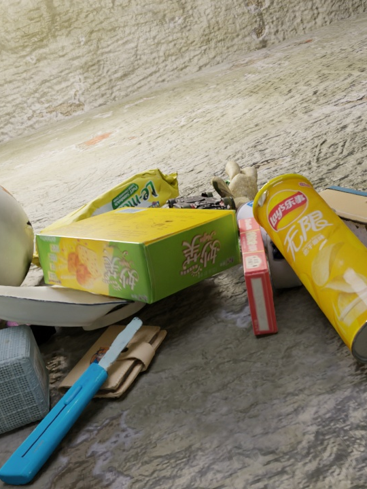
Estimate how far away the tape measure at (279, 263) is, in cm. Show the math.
Endpoints: (264, 237), (296, 287)
True span ≈ 6.8 cm
Span in pixels = sqrt((296 - 264)^2 + (287 - 237)^2) = 59 px
Focal length ≈ 620 px
Distance from the camera = focal length * true span / span in pixels = 620 * 6.8 / 59 = 71.5 cm
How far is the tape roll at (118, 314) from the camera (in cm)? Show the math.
Endpoints: (85, 330), (144, 302)
True span ≈ 8.0 cm
Span in pixels = sqrt((144 - 85)^2 + (330 - 302)^2) = 65 px
Distance from the camera = focal length * true span / span in pixels = 620 * 8.0 / 65 = 76.3 cm
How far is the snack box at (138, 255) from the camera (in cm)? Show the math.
Endpoints: (37, 254), (240, 254)
True span ≈ 24.9 cm
Span in pixels = 240 - 37 = 203 px
Distance from the camera = focal length * true span / span in pixels = 620 * 24.9 / 203 = 76.0 cm
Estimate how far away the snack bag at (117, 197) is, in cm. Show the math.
Endpoints: (50, 225), (178, 196)
True span ≈ 21.4 cm
Span in pixels = sqrt((178 - 50)^2 + (225 - 196)^2) = 131 px
Distance from the camera = focal length * true span / span in pixels = 620 * 21.4 / 131 = 101.3 cm
